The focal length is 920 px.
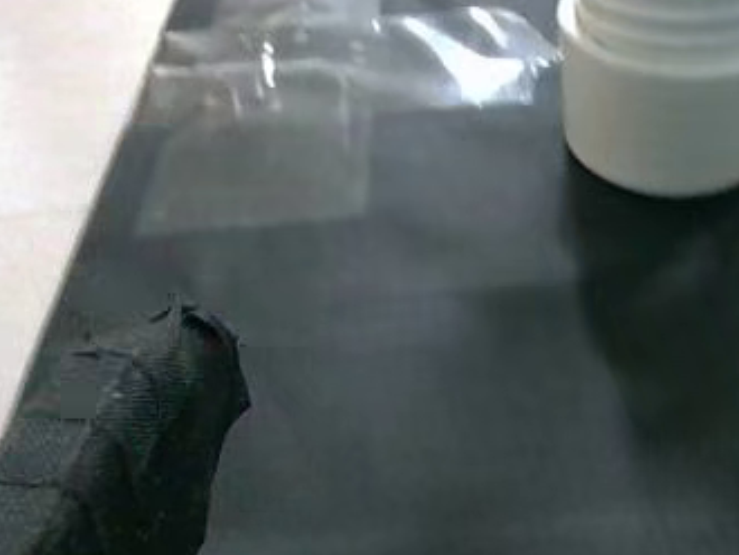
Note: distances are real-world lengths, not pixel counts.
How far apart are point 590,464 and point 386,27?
17.4cm

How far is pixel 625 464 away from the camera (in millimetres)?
159

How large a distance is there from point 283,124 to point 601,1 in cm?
9.8

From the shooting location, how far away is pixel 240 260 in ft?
0.702

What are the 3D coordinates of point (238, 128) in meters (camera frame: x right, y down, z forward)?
(-0.036, -0.041, 0.256)

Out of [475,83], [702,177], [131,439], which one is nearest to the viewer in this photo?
[131,439]

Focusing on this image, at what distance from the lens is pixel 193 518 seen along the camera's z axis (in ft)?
0.298

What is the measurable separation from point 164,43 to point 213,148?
67 millimetres

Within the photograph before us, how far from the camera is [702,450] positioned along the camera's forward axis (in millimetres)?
159

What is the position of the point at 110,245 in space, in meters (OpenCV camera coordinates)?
(-0.061, -0.008, 0.225)

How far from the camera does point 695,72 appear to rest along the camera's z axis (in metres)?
0.189

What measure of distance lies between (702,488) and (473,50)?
16.1cm

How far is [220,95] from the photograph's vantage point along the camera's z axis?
0.886ft

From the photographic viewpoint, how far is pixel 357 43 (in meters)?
0.283

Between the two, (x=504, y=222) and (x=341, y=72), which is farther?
(x=341, y=72)

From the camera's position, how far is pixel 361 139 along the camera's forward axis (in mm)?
244

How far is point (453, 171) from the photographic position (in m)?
0.228

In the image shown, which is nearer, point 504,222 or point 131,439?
point 131,439

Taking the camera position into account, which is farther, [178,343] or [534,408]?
[534,408]

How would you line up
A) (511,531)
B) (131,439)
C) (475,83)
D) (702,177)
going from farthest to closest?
(475,83), (702,177), (511,531), (131,439)

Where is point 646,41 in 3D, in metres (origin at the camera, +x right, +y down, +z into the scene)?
(0.059, -0.050, 0.188)

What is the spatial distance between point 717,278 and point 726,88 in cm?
4.2

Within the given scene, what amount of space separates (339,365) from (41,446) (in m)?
0.114
